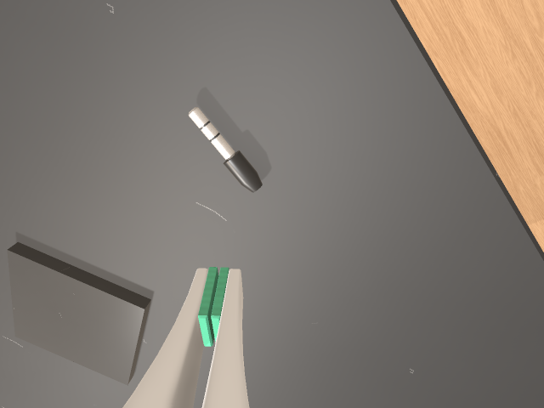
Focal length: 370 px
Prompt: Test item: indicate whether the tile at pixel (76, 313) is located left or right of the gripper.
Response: left

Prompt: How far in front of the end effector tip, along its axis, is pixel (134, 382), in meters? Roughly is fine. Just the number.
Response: 0.09

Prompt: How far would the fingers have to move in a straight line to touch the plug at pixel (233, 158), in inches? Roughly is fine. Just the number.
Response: 3

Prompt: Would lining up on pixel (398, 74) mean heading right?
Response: Yes

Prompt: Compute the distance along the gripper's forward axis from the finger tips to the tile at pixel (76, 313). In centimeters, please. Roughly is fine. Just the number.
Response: 10

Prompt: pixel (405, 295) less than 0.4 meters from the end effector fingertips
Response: Yes

